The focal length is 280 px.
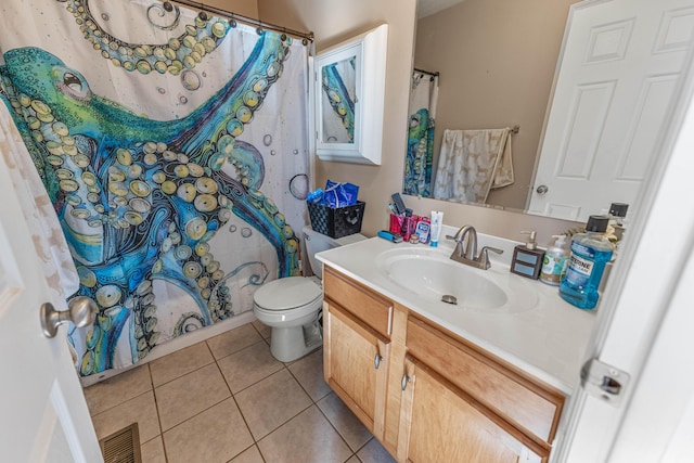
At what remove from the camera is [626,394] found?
363 mm

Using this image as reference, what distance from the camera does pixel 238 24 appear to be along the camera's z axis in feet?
5.01

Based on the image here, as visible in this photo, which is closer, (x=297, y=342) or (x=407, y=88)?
(x=407, y=88)

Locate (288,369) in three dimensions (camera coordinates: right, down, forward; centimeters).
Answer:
(-34, 80, 164)

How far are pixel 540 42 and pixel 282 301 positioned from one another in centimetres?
152

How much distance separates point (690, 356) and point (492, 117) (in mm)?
923

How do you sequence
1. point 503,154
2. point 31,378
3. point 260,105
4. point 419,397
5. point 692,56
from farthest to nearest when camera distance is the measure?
point 260,105 → point 503,154 → point 419,397 → point 31,378 → point 692,56

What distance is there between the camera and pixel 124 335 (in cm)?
152

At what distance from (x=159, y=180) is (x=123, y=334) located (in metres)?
0.85

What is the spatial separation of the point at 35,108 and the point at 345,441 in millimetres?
1906

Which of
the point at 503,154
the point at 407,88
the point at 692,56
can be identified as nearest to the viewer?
the point at 692,56

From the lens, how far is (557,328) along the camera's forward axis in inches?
28.1

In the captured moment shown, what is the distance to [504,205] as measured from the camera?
107 cm

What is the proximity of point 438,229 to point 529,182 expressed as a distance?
14.6 inches

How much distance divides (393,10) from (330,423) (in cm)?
192

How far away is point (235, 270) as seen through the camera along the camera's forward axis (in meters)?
1.86

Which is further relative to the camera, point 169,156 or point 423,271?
point 169,156

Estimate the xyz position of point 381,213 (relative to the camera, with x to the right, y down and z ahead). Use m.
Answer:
(0.19, -0.10, 1.55)

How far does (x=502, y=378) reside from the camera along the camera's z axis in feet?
2.17

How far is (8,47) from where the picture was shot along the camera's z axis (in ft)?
3.52

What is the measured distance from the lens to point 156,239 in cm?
153

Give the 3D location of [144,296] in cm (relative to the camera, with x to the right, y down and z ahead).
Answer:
(-112, 36, 157)
